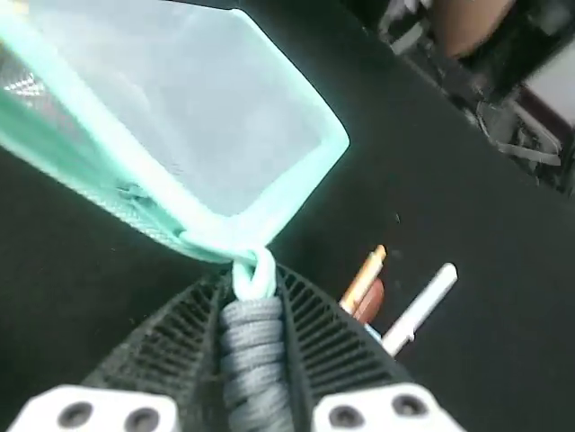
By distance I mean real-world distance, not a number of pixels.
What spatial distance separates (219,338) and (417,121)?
377mm

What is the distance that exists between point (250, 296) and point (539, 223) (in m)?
0.404

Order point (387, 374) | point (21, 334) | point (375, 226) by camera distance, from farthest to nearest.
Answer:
1. point (375, 226)
2. point (21, 334)
3. point (387, 374)

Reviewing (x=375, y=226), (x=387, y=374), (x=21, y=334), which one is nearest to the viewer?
(x=387, y=374)

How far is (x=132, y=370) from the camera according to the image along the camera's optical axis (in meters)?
0.084

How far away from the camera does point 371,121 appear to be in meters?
0.409

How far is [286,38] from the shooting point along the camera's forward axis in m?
0.420

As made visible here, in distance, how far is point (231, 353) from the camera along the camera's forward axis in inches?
4.06

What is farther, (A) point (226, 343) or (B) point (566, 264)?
(B) point (566, 264)

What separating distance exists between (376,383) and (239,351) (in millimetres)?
36

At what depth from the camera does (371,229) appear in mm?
365

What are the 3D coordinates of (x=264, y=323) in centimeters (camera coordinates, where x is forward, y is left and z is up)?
(10.7, 0.5, -3.0)

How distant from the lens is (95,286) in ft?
0.955

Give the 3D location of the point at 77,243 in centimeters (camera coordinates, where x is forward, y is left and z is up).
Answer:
(29.8, 14.9, -2.4)

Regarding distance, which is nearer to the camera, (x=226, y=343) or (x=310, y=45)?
(x=226, y=343)

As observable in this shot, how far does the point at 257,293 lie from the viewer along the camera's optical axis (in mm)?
116

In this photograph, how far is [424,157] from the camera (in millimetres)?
409

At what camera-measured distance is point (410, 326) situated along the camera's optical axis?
339 millimetres

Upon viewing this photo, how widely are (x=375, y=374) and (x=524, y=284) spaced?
36.6cm

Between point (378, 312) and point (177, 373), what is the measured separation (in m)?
0.278

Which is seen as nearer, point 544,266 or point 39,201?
point 39,201

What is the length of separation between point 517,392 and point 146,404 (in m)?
0.369

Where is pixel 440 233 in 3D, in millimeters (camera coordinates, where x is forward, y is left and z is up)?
(382, -147, -21)
